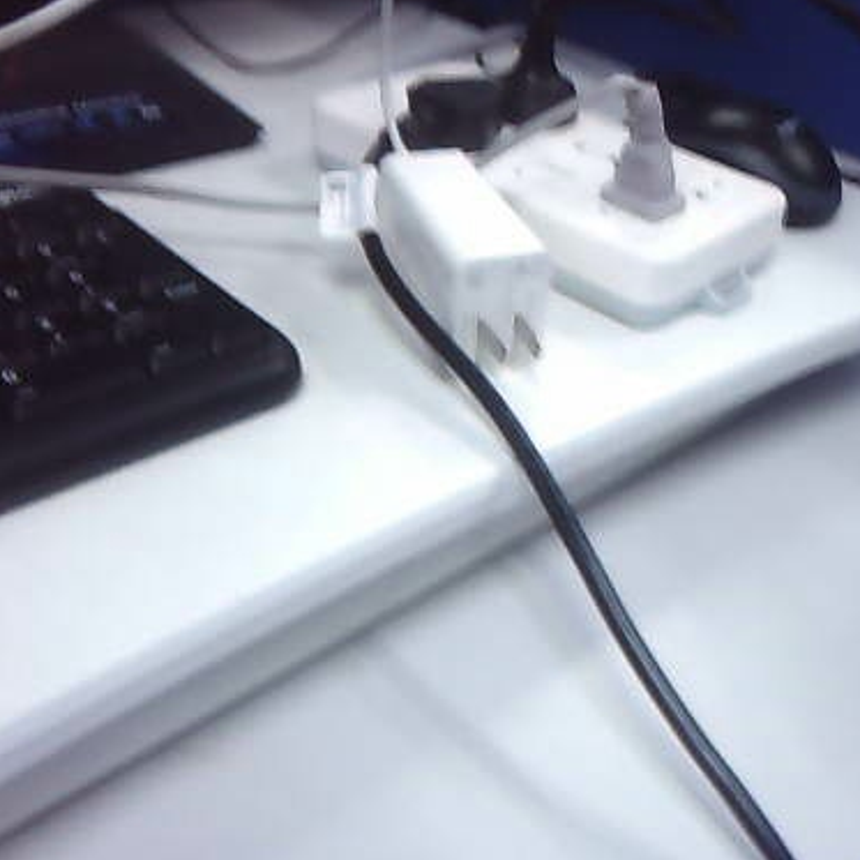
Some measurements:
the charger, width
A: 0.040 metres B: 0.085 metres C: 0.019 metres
A: 0.040 metres
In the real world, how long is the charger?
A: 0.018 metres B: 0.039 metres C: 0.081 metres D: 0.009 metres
C: 0.081 metres
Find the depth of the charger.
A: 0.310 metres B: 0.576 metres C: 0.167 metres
A: 0.310 metres
